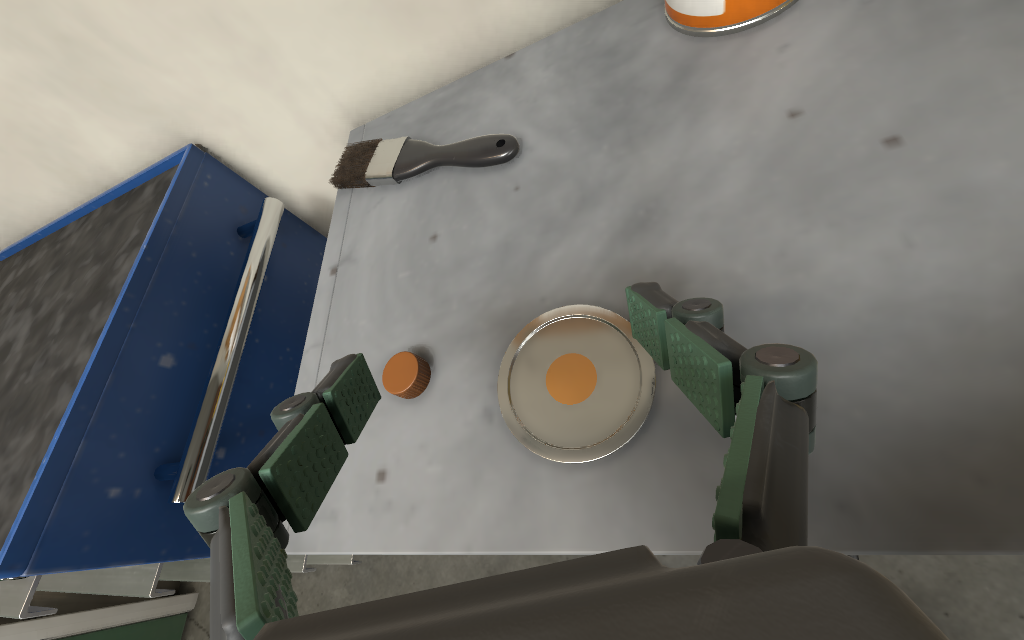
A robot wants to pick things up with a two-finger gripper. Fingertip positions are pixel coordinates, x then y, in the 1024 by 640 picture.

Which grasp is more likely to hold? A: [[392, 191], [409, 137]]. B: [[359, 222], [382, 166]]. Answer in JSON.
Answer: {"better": "A", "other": "finger_hits_object"}

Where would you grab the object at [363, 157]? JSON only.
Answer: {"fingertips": [[407, 189], [430, 139]]}

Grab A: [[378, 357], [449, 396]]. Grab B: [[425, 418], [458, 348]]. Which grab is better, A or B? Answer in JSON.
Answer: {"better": "A", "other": "misses"}

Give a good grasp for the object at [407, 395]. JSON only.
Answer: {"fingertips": [[394, 411], [427, 344]]}

